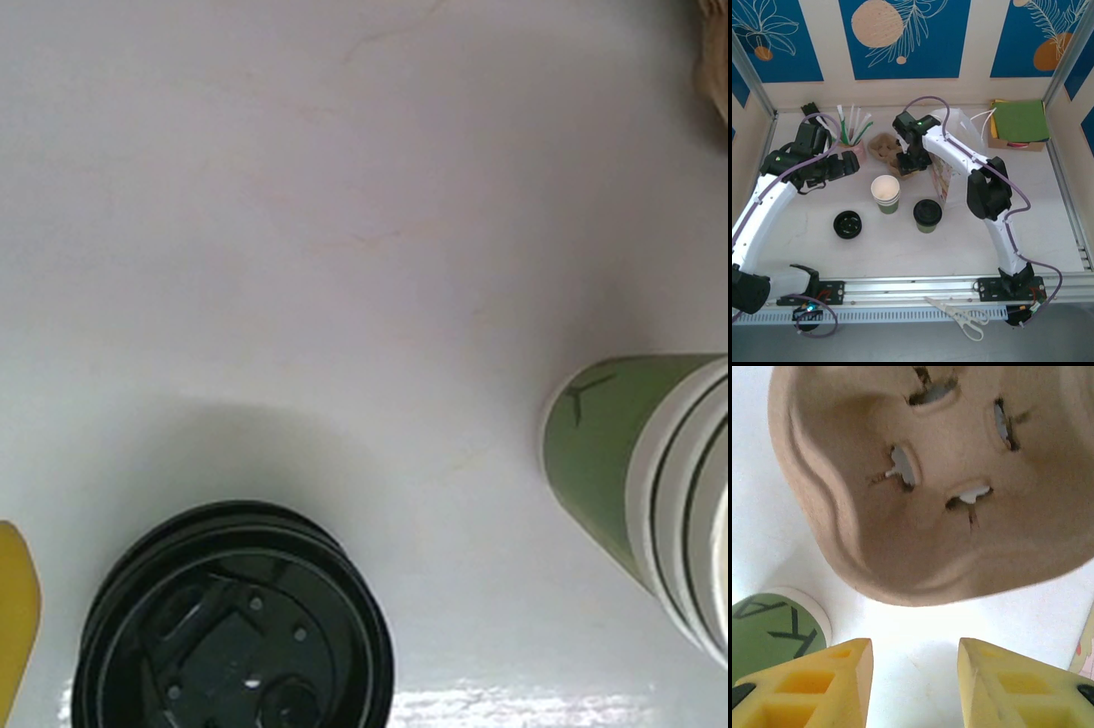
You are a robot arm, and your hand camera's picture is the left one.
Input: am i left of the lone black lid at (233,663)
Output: no
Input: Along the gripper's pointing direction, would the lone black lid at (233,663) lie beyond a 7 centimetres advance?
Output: yes
